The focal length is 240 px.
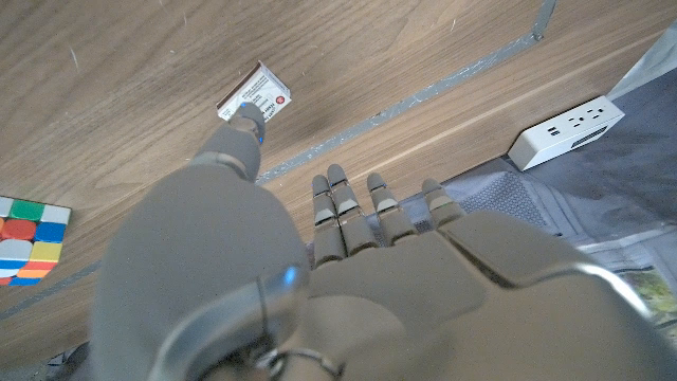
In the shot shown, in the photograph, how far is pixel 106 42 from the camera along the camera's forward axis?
0.14 metres

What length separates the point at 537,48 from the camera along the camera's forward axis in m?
0.26

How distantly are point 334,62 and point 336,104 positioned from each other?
42mm

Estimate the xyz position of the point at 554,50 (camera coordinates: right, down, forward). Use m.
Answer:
(0.258, -0.156, 0.274)

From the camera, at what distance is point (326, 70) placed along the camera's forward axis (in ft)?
0.67

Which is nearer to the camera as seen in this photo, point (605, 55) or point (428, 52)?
point (428, 52)

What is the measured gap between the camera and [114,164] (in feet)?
0.71

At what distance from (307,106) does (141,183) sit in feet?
0.62

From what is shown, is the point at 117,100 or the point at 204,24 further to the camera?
the point at 117,100

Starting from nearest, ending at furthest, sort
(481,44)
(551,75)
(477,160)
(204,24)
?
1. (204,24)
2. (481,44)
3. (551,75)
4. (477,160)

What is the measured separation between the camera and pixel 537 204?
0.41m

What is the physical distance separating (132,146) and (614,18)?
51.1cm

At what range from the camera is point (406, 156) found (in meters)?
0.36

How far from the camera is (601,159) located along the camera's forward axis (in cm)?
41.5

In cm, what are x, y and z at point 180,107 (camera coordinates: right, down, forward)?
(-12.5, -6.7, 19.2)

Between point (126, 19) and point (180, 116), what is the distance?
2.71 inches

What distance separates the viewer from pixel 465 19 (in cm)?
20.6

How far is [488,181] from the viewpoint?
1.505 ft

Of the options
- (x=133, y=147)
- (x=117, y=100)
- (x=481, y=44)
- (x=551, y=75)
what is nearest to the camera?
(x=117, y=100)

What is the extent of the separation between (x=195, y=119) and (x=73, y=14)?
0.274 ft

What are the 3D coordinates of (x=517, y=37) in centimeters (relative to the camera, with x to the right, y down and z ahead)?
(18.9, -14.9, 24.1)

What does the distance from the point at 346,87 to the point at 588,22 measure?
276mm

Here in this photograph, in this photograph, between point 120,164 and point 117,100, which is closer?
point 117,100
